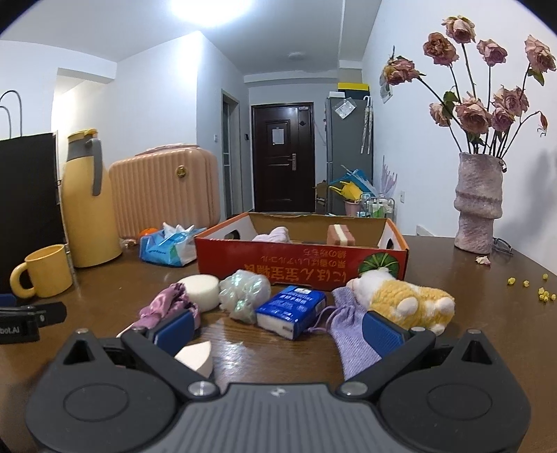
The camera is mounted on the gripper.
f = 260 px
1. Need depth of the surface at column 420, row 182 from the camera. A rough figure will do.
around 139 cm
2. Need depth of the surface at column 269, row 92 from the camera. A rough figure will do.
around 419 cm
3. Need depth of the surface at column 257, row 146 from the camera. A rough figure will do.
around 462 cm
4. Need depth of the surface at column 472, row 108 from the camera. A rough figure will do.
around 31 cm
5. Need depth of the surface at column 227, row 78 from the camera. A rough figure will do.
around 323 cm
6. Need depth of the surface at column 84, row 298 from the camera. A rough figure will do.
around 34 cm
